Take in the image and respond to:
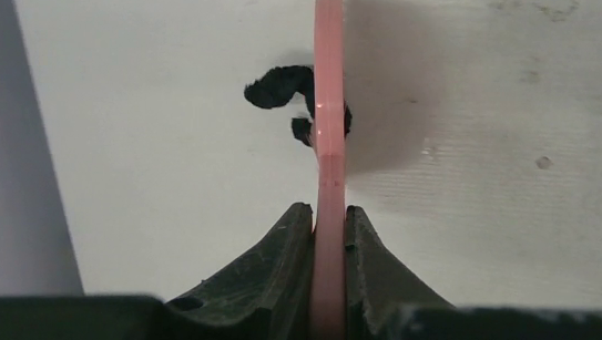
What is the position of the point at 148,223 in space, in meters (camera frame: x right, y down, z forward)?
(-0.117, 0.041, 0.385)

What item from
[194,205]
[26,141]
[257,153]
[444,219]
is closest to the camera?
[444,219]

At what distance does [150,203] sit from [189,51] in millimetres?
126

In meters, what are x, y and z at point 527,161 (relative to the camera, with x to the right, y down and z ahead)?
(0.121, -0.005, 0.246)

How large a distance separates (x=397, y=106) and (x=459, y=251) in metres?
0.095

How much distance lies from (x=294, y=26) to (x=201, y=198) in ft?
0.474

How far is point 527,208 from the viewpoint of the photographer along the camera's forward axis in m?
0.254

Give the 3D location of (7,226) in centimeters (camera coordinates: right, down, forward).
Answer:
(-24.1, 4.6, 41.8)

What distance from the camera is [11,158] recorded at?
41.3 centimetres

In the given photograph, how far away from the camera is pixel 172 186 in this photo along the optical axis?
0.361 meters

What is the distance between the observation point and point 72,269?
0.466 meters

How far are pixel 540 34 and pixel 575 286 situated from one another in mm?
141

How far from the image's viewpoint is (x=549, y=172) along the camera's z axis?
0.798 feet

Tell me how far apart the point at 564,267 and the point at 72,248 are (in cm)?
41.0

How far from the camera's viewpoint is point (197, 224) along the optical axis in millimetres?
363

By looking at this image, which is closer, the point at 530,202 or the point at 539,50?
the point at 539,50

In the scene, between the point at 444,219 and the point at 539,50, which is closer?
the point at 539,50

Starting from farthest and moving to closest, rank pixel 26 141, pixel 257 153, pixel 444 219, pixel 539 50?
pixel 26 141
pixel 257 153
pixel 444 219
pixel 539 50

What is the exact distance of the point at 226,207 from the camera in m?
0.345

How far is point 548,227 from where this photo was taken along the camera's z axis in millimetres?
253

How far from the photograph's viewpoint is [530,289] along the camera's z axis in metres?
0.269

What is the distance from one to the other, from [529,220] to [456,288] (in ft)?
0.209

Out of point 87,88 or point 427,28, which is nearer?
point 427,28
